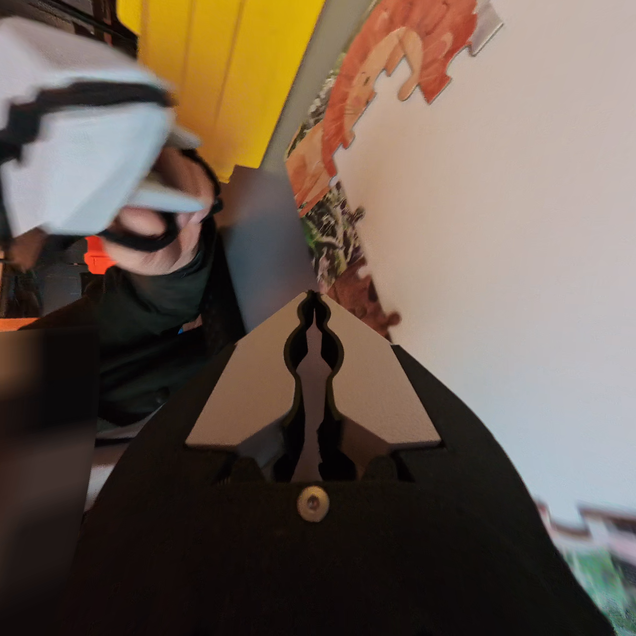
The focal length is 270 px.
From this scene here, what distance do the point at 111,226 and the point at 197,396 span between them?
0.323 ft

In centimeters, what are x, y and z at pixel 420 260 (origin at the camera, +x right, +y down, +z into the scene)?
(5.0, -2.8, 13.1)

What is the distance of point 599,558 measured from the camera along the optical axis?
8.6 centimetres

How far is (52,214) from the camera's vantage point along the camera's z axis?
0.086 metres

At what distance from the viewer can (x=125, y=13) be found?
24.0 cm

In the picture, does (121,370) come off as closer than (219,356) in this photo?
No

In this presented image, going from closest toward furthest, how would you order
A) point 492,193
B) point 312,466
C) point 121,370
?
point 492,193 → point 312,466 → point 121,370

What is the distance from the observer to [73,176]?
75 mm

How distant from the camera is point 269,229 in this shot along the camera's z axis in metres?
0.254

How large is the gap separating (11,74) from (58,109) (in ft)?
0.116

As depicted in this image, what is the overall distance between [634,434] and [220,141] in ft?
0.958

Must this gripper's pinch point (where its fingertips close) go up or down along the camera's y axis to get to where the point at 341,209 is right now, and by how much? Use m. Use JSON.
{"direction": "up", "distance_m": 0.057}

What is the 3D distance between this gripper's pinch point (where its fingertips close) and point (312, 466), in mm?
146

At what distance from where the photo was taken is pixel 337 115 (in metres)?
0.171

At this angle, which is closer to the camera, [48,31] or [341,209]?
[48,31]

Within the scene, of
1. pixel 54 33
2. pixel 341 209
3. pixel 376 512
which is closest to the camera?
pixel 376 512

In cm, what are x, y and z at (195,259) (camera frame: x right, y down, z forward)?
(-12.3, -5.9, 26.9)

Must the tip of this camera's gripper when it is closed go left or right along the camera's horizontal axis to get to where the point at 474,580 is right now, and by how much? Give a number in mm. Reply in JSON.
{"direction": "right", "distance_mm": 26}

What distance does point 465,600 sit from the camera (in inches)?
1.56

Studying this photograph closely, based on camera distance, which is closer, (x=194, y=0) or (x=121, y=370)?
(x=194, y=0)

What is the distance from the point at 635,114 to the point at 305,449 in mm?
241

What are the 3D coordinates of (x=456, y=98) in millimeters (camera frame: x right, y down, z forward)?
(59, -94, 114)

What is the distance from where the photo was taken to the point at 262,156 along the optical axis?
251 mm

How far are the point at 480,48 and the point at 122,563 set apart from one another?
0.186 metres

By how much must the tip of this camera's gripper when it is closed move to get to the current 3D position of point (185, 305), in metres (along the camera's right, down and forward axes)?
(-0.176, -0.004, 0.206)

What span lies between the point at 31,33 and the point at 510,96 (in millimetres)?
151

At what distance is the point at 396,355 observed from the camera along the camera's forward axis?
0.091 meters
